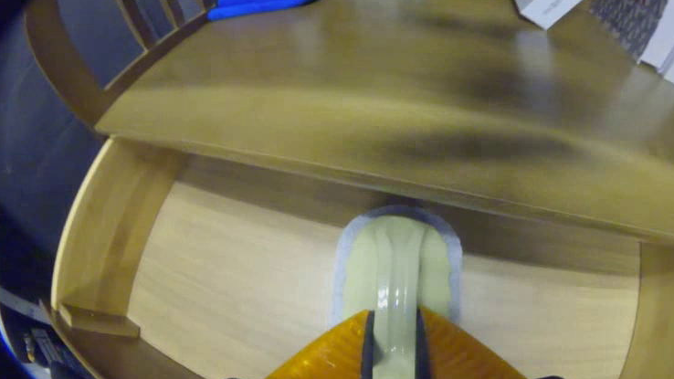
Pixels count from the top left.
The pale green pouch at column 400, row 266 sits 14.7 centimeters from the camera.
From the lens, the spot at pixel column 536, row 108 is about 12.7 centimeters away.
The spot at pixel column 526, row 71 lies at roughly 14.3 centimeters from the camera.
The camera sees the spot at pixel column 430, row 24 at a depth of 18.4 centimeters.
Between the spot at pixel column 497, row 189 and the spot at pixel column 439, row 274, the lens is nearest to the spot at pixel column 497, row 189.
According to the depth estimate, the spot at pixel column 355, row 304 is 15.1 centimeters from the camera.
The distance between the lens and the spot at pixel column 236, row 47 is 21.2 centimeters.
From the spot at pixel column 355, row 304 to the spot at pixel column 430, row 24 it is 23.0 centimeters.
